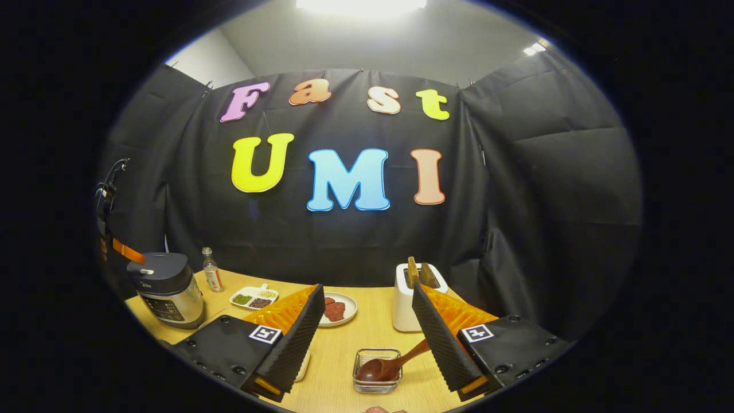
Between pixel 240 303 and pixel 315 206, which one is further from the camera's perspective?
pixel 315 206

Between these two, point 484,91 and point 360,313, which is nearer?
point 360,313

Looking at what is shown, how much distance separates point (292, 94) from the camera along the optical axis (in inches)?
27.74

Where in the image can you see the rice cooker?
(166, 290)

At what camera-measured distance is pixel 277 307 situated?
0.094 m

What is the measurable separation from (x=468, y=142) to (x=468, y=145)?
0.027 m

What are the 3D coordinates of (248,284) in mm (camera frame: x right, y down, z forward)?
(-506, 350, 588)

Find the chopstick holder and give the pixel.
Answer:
(376, 388)

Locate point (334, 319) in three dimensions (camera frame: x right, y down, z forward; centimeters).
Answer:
(-10.2, 35.5, 43.9)

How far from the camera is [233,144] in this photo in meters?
0.649

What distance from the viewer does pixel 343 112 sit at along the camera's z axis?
764mm

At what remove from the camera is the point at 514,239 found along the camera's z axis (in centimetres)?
61.6

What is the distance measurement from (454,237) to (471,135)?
65.8 cm

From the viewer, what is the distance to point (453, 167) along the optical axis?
84.4cm

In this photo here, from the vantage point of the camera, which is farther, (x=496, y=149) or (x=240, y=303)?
(x=496, y=149)

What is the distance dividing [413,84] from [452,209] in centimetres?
90.0

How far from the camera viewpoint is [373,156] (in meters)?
0.779

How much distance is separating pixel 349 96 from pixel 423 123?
0.420 metres

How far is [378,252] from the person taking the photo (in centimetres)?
76.7
